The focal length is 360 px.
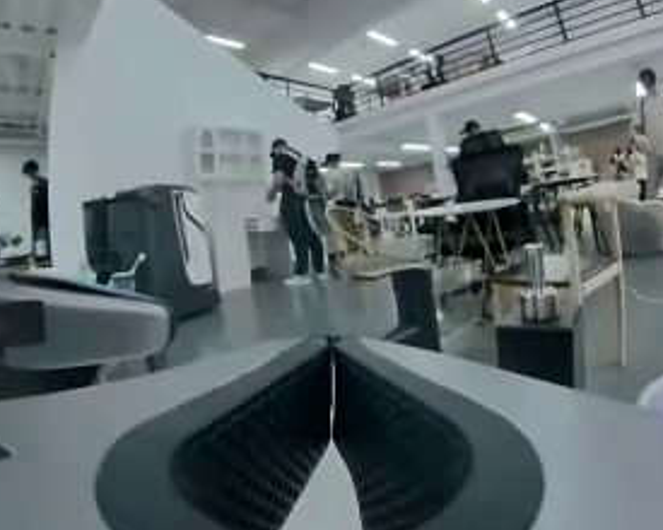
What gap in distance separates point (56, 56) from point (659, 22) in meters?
6.88

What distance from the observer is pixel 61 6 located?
2.06 metres

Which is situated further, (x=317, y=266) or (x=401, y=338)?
(x=317, y=266)

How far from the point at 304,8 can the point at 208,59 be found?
3.93 m

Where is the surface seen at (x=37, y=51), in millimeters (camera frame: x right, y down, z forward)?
(-2698, -1724, 2392)

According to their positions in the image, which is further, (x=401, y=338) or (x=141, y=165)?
(x=141, y=165)

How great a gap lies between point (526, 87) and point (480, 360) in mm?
4838

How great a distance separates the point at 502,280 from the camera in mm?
1199

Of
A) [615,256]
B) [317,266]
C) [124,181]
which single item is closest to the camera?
[615,256]

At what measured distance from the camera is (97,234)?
265.8 cm

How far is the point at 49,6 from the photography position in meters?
2.02

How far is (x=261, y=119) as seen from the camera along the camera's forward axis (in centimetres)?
456.4

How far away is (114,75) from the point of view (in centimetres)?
307.2

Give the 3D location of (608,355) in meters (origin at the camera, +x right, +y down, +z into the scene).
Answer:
(1.066, 0.410, 1.267)

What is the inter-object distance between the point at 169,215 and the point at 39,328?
9.152ft

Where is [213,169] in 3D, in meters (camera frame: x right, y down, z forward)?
(-1.354, -1.037, 3.958)

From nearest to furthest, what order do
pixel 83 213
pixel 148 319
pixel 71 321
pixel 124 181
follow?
pixel 71 321, pixel 148 319, pixel 83 213, pixel 124 181

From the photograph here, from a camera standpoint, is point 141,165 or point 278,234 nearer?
point 141,165

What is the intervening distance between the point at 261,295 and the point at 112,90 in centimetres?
253.9

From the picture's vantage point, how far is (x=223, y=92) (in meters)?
4.11

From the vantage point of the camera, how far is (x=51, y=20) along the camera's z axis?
7.278ft

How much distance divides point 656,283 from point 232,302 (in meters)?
3.19

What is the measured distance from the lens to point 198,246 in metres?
2.92
